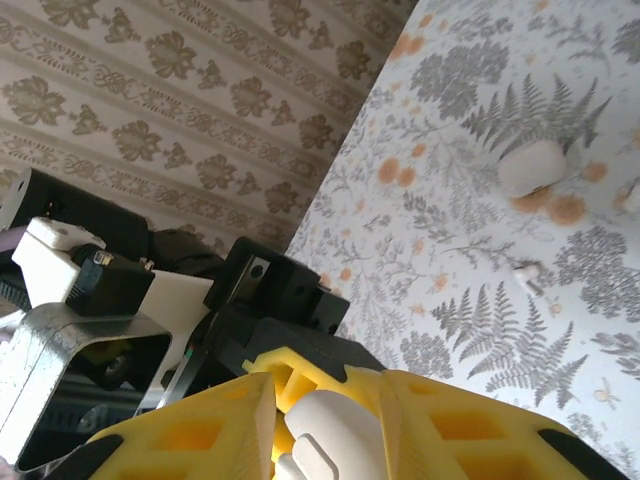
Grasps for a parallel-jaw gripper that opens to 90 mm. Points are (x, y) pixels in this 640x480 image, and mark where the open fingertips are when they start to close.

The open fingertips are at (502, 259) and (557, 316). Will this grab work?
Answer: Yes

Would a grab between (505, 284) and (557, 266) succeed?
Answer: Yes

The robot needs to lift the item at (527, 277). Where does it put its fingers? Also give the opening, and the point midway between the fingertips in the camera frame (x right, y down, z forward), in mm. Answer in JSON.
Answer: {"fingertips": [[498, 290], [565, 260]], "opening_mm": 67, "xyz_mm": [193, 34, 362]}

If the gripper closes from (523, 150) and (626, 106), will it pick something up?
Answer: No

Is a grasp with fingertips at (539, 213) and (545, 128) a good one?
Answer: Yes

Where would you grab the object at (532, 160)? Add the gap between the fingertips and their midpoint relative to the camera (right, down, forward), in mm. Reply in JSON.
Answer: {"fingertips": [[491, 183], [584, 158]], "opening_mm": 90, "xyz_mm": [209, -67, 384]}

